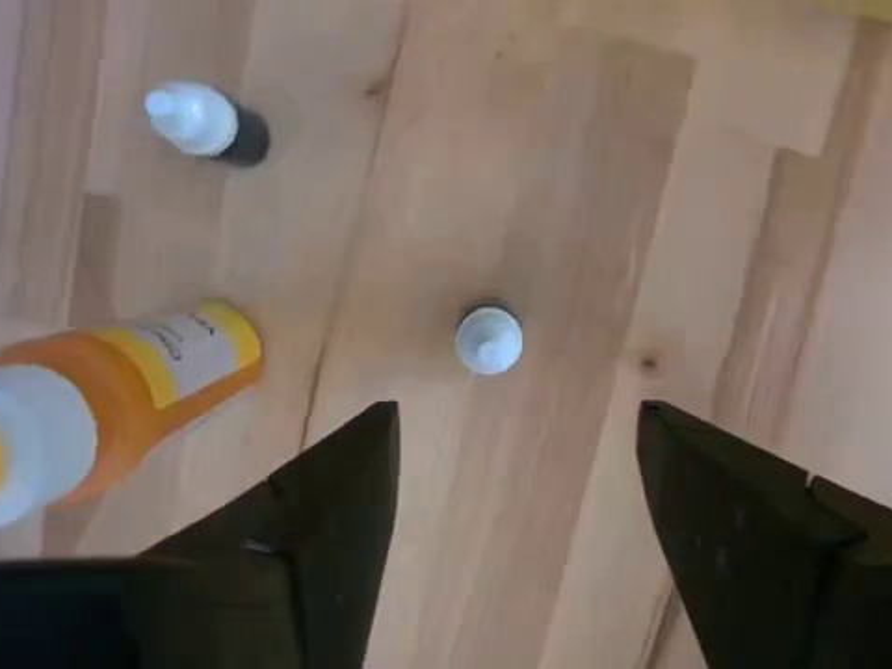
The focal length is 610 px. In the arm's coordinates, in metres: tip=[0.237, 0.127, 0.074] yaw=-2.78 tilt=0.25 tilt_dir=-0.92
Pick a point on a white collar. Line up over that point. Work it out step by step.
White collar: pixel (69, 417)
Where the gripper would land: (528, 360)
Error right in the picture ≈ -0.078 m
Error up in the picture ≈ 0.005 m, after correcting for the viewing angle (in raw pixels, the point is below the landing spot)
Picture right, in the arm's axes = (cos(yaw), sin(yaw)) = (cos(-2.78), sin(-2.78)) = (-0.935, -0.354)
Picture up, in the arm's axes = (-sin(yaw), cos(yaw)) = (0.354, -0.935)
Move = error right × picture right + error up × picture up = -0.078 × (-0.935, -0.354) + 0.005 × (0.354, -0.935) = (0.075, 0.023) m
Target = tip + move = (0.237, 0.127) + (0.075, 0.023) = (0.312, 0.150) m
Length of the move = √(0.075² + 0.023²) = 0.078 m
Lined up before moving (within 0.02 m)? 0.078 ≥ 0.02, so no
